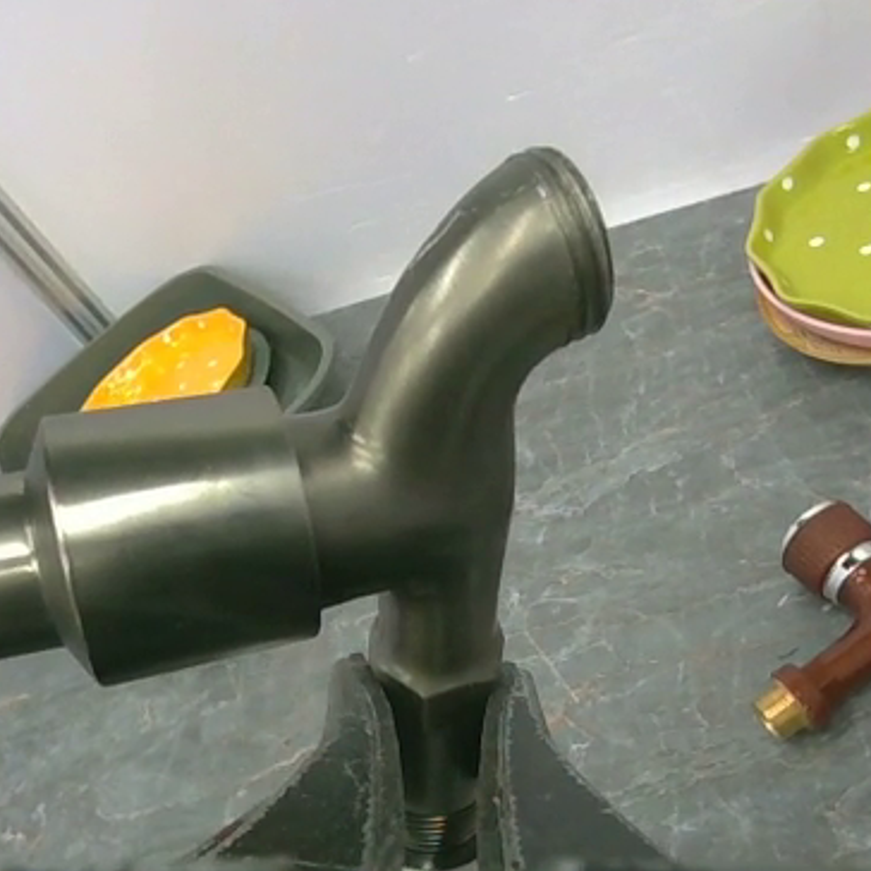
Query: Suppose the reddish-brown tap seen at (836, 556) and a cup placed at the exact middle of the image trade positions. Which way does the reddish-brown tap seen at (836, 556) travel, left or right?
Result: left
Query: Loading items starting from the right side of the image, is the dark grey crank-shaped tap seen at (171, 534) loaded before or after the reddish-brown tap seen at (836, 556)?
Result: after
